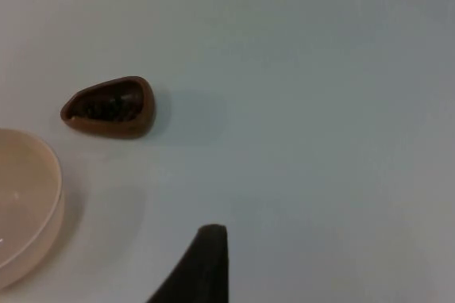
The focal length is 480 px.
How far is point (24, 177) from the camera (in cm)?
45.3
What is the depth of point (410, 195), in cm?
44.1
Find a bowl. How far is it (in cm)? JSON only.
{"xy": [18, 200], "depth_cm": 45.3}
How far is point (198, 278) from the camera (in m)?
0.089
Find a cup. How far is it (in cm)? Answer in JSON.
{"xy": [109, 107], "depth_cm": 50.5}
